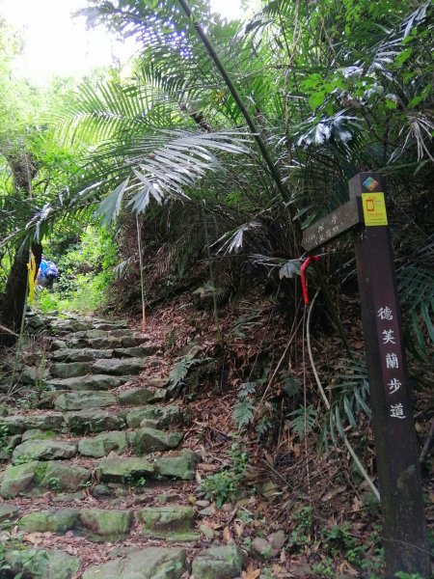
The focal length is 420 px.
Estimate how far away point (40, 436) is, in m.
4.01
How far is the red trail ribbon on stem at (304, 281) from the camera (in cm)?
280.5
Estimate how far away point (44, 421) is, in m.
4.16
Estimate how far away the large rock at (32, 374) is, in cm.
505.1
